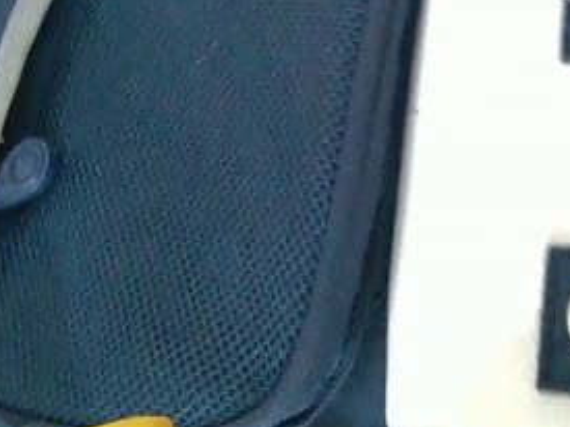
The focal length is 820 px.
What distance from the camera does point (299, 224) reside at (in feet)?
0.52

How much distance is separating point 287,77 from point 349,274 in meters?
0.04

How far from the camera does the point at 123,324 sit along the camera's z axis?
175 millimetres

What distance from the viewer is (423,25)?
0.529 ft

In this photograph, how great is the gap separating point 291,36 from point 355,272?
5.4 centimetres

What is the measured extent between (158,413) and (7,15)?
0.363 ft

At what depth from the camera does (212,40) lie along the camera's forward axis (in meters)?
0.18

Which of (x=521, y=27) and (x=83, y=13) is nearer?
(x=521, y=27)

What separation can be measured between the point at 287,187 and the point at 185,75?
4.1 centimetres

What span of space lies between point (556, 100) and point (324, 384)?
68mm

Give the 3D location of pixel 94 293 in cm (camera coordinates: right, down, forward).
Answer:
(-3.9, 1.6, 18.1)

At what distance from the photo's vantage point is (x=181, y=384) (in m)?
0.16

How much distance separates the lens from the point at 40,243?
193 millimetres

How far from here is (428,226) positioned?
15.1cm

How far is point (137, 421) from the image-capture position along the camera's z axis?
93mm

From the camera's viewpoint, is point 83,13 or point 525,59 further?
point 83,13

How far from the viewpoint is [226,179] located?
0.17 m

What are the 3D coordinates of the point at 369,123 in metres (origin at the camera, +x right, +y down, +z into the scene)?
(0.017, -0.018, 0.159)

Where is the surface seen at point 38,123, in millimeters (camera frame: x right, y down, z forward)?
(-58, -22, 204)

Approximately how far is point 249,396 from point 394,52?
0.236 ft
